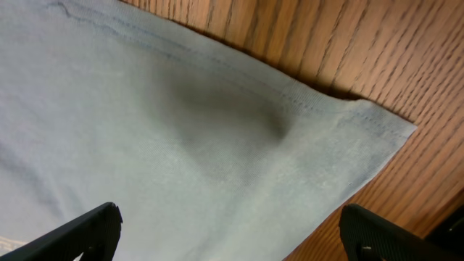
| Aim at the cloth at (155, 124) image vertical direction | Up. |
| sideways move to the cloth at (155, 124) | 0.047 m to the left. |
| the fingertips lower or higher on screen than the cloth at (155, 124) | Lower. |
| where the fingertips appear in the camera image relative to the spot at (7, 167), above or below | Below. |
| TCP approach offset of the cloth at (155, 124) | 0.064 m. |
